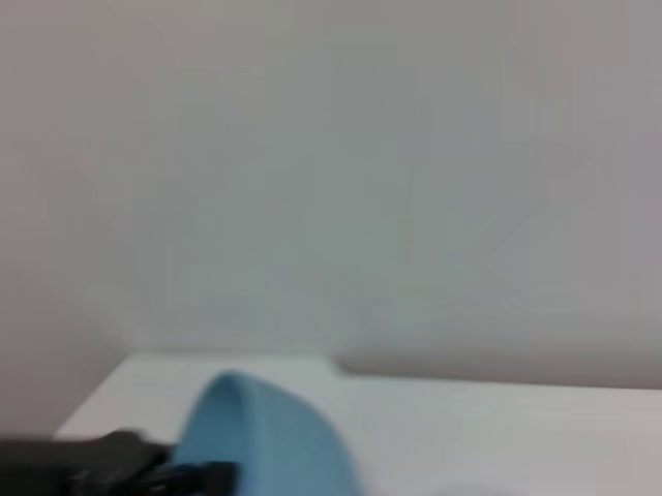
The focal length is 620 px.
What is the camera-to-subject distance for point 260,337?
76.5cm

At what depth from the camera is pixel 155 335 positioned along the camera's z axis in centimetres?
82.2

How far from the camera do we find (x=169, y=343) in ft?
2.693

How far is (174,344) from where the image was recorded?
0.818 metres

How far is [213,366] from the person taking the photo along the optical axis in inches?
31.05

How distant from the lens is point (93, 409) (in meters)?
0.842
